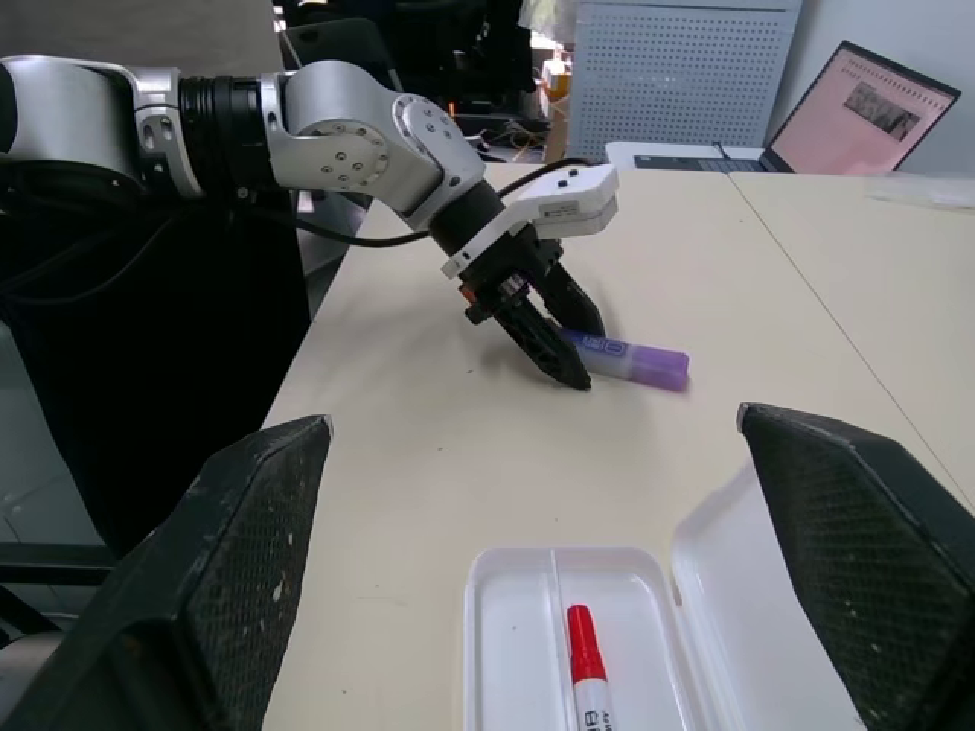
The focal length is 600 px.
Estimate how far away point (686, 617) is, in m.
0.252
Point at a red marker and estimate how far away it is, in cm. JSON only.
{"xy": [590, 686], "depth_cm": 22.8}
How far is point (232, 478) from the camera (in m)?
0.072
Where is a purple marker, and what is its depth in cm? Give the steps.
Location: (651, 366)
Edge pixels: (620, 378), (627, 342)
Size in pixels = sqrt((627 - 620)^2 + (378 - 342)^2) = 37 px
Actual size ≈ 2.4 cm
Depth = focal length * actual size / size in pixels = 600 * 2.4 / 37 = 38.9 cm
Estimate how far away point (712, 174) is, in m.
0.687
